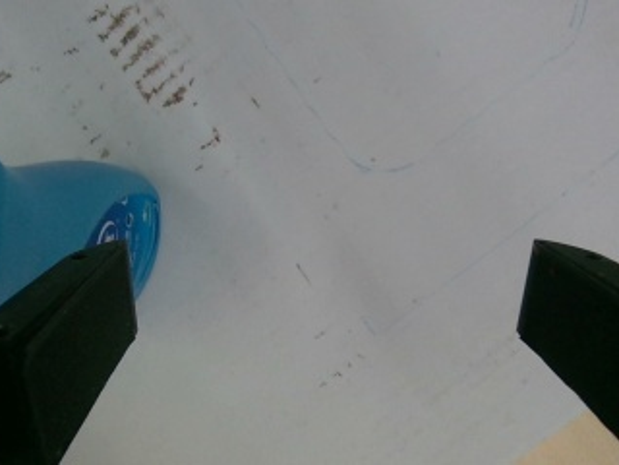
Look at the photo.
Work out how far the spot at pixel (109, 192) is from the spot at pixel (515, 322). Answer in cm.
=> ~24.7 cm.
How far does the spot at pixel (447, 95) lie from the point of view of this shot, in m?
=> ~0.259 m.
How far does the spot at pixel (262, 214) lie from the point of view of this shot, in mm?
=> ~256 mm.
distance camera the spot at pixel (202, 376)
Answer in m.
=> ~0.261 m.
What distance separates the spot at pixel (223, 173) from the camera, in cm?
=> ~25.3 cm.
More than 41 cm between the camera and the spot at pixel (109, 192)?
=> No.
